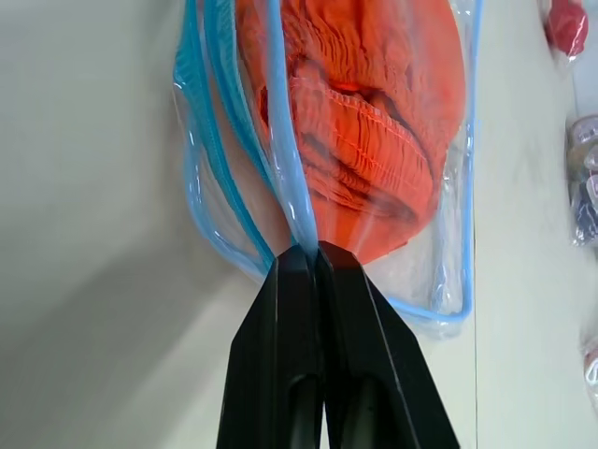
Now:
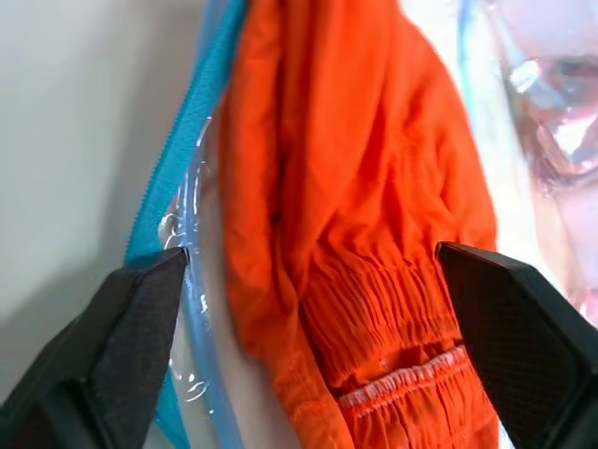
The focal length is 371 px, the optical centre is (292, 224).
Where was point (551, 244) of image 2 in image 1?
[580, 290]
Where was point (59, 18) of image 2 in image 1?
out of view
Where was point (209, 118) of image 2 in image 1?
out of view
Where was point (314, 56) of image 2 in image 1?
out of view
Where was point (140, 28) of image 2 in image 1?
out of view
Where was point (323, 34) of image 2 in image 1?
out of view
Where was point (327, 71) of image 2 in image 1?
out of view
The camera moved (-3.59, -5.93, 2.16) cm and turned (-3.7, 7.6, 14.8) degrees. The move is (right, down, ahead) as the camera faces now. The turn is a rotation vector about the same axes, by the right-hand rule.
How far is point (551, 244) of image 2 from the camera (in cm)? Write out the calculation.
In image 1: (580, 290)
Lens distortion: small
Without the rotation = (580, 290) rotated by (3.7, -7.6, -14.8) degrees = (511, 198)
Disparity in y = 198 − 244 = -46 px
Pixels from centre = 198 − 224 = -26 px
Depth = (focal length × move down − pixels from centre × move ahead) / disparity = (371 × (-5.93) − (-26) × 2.16) / (-46) = (-2200.03 − (-56.16)) / (-46) = -2143.87 / (-46) = 46.6 cm
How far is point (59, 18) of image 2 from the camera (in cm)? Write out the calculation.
In image 1: out of view, so can't triangulate
Depth by eye ≈ 10.3 cm
